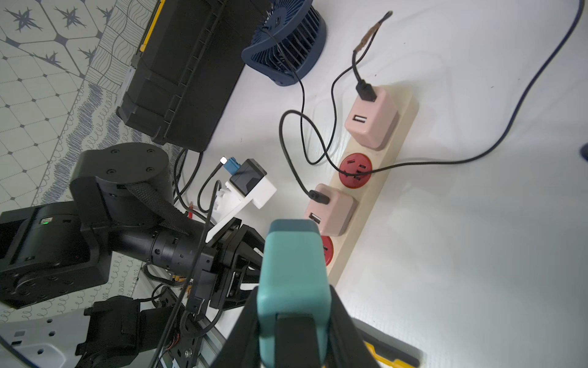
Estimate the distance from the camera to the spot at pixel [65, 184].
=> 520 mm
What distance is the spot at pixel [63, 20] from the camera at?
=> 486 mm
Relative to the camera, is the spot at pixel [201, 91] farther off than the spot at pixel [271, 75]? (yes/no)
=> Yes
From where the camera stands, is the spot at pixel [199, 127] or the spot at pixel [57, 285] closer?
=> The spot at pixel [57, 285]
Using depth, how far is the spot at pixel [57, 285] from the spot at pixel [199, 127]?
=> 366 mm
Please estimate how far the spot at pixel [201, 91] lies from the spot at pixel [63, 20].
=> 373 mm
